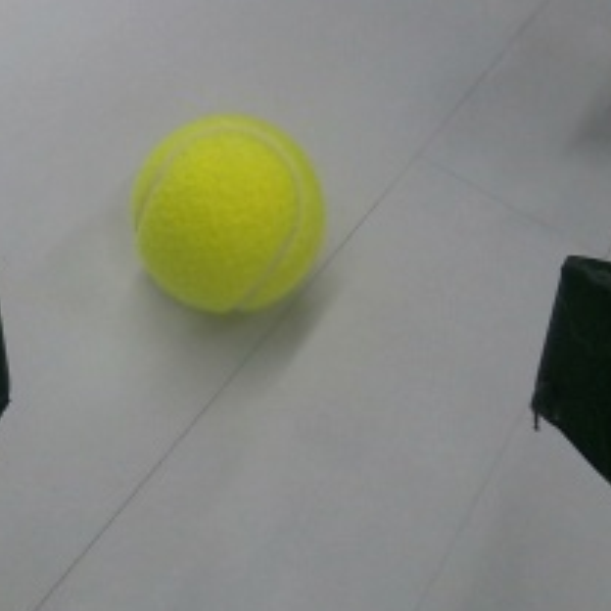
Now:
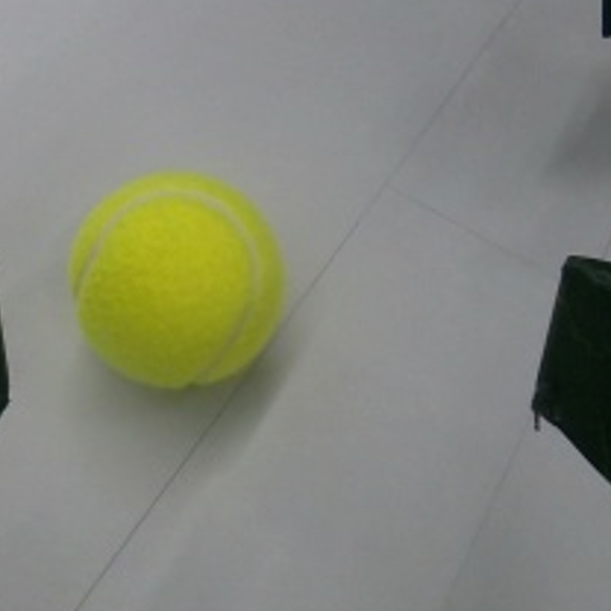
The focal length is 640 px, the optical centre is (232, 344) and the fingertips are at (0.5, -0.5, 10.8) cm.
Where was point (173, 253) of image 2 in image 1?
[229, 177]
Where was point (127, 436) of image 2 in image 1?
[174, 358]
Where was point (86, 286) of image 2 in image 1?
[149, 208]
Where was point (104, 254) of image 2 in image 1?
[168, 177]
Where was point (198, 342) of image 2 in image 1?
[248, 258]
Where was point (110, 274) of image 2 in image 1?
[172, 195]
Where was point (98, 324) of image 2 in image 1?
[158, 242]
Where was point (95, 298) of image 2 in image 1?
[157, 217]
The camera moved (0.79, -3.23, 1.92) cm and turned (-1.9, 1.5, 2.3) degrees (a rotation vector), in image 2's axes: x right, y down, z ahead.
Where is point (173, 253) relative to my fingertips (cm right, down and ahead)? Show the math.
Match in image 1: (229, 177)
Lens distortion: small
With the camera's turn undone = (229, 177) rotated by (1.9, -1.5, -2.3) degrees = (205, 155)
Parallax in y = 155 - 253 = -98 px
Pixels from centre = 155 - 344 = -189 px
Depth = (focal length · move down - pixels from centre · move ahead) / parallax = (640 · (-3.23) - (-189) · 1.92) / (-98) = (-2067.2 - (-362.88)) / (-98) = -1704.32 / (-98) = 17.4 cm
Right of the camera = (x - centre x) · depth / focal length = (173 - 232) · 17.4 / 640 = -1.6 cm
Down from the camera = (y - centre y) · depth / focal length = (253 - 344) · 17.4 / 640 = -2.5 cm
Offset = (right, down, depth) - fingertips = (-1.6, -2.5, 17.4) - (0.5, -0.5, 10.8) = (-2.1, -2.0, 6.6) cm
Between the fingers? no
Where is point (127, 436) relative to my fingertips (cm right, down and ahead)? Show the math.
Match in image 1: (174, 358)
Lens distortion: small
With the camera's turn undone = (174, 358) rotated by (1.9, -1.5, -2.3) degrees = (157, 339)
Parallax in y = 339 - 436 = -97 px
Pixels from centre = 339 - 344 = -5 px
Depth = (focal length · move down - pixels from centre · move ahead) / parallax = (640 · (-3.23) - (-5) · 1.92) / (-97) = (-2067.2 - (-9.6)) / (-97) = -2057.6 / (-97) = 21.2 cm
Right of the camera = (x - centre x) · depth / focal length = (127 - 232) · 21.2 / 640 = -3.5 cm
Down from the camera = (y - centre y) · depth / focal length = (436 - 344) · 21.2 / 640 = 3.0 cm
Offset = (right, down, depth) - fingertips = (-3.5, 3.0, 21.2) - (0.5, -0.5, 10.8) = (-4.0, 3.5, 10.4) cm
Between the fingers? no
